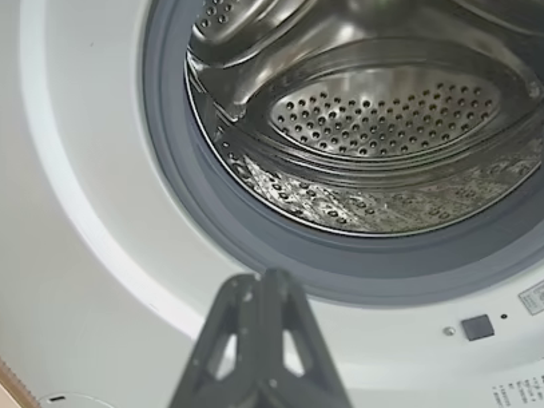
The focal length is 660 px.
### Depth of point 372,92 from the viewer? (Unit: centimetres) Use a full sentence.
Point 372,92 appears at a camera distance of 85.5 cm.

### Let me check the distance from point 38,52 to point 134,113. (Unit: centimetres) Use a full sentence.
The real-world distance between point 38,52 and point 134,113 is approximately 7.5 cm.

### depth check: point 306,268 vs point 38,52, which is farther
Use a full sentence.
Given point 306,268 and point 38,52, the farther one from the lens is point 306,268.

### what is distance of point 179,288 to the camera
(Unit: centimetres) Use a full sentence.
The scene depth at point 179,288 is 55.0 cm.

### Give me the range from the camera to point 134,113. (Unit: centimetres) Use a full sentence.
Point 134,113 appears at a camera distance of 47.9 cm.

